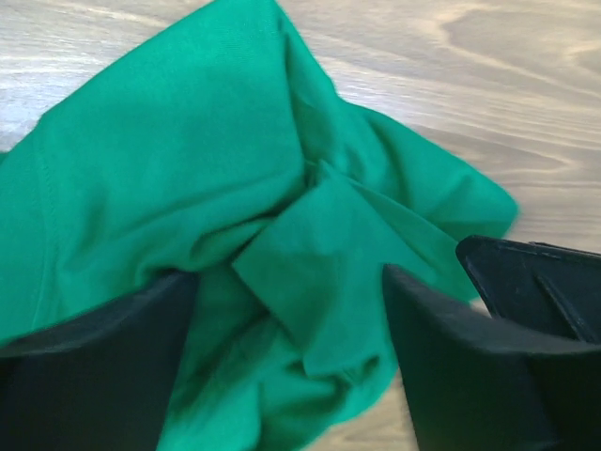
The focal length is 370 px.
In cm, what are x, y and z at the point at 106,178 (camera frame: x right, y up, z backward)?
(-7.5, 2.0, -13.9)

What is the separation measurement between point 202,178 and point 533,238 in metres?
0.25

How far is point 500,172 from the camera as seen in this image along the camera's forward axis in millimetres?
252

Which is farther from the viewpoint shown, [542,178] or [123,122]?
[542,178]

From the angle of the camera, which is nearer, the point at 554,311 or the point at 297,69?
the point at 554,311

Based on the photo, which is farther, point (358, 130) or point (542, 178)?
point (542, 178)

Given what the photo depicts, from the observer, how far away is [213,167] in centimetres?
15.5

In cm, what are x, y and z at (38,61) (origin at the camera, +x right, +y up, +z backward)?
(-11.8, 7.6, -16.3)

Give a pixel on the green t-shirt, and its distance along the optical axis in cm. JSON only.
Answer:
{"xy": [188, 169], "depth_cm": 15.1}

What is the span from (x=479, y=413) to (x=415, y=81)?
19.7 centimetres

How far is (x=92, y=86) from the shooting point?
138 millimetres

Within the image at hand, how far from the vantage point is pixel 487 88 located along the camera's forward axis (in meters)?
0.23

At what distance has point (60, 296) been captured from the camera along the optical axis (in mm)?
131

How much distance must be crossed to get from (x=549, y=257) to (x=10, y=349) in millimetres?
169

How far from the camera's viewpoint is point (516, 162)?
254 mm

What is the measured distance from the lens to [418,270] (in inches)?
7.31

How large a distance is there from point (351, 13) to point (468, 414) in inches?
7.85

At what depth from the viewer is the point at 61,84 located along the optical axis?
16.7cm
